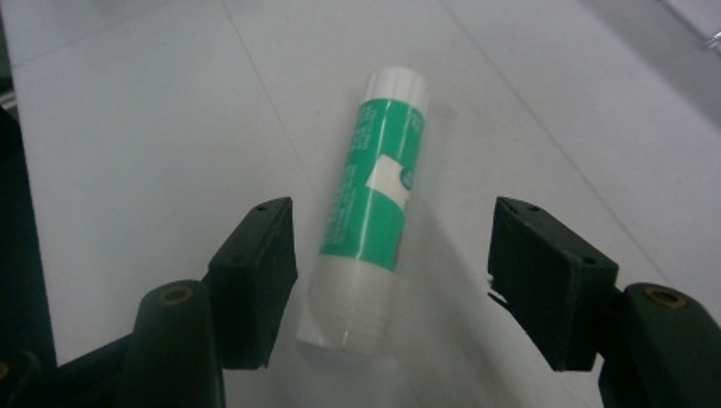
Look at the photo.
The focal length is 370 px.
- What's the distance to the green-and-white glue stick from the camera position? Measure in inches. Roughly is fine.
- 4 inches.
